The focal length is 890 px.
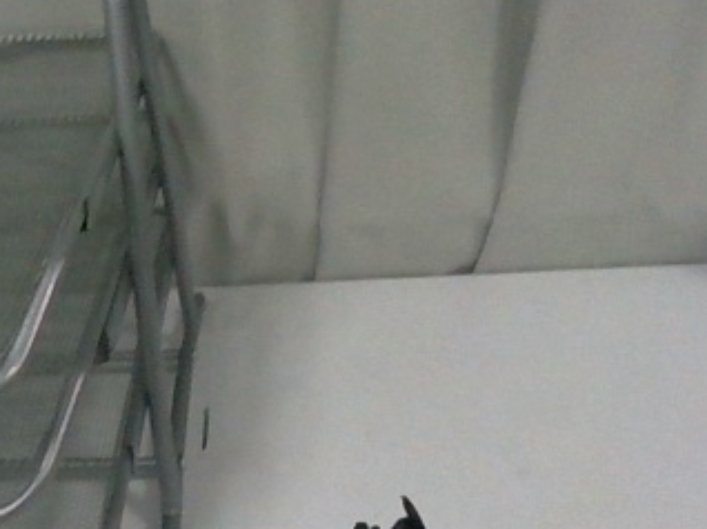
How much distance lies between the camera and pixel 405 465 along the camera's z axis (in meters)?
0.475

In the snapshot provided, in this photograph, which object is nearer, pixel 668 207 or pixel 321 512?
pixel 321 512

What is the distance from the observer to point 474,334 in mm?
593

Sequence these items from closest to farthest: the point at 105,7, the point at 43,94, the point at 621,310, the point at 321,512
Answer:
the point at 105,7, the point at 321,512, the point at 43,94, the point at 621,310

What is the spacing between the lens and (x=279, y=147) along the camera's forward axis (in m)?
0.583

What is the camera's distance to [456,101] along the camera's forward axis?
0.578 metres

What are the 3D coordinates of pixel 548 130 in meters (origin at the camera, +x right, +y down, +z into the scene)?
(0.124, -0.085, 0.592)

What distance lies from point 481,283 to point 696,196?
0.517 feet

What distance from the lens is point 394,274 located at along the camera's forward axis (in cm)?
65.3

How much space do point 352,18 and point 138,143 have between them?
209 mm

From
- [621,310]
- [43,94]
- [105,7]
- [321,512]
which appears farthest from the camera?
[621,310]

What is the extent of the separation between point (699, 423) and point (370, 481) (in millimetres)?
197

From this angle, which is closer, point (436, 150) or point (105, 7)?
point (105, 7)

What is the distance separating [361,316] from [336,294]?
0.036 meters

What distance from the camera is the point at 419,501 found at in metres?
0.452

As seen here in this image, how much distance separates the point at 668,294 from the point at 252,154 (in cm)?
30.9

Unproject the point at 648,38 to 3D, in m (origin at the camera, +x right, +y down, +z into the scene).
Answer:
(0.178, -0.136, 0.569)

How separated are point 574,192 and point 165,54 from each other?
28.8 cm

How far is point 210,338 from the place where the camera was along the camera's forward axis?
1.922 ft

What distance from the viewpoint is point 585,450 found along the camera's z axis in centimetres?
49.1

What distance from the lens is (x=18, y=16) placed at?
518 mm

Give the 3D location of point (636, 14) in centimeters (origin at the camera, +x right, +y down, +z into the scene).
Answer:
(16.8, -14.8, 55.9)
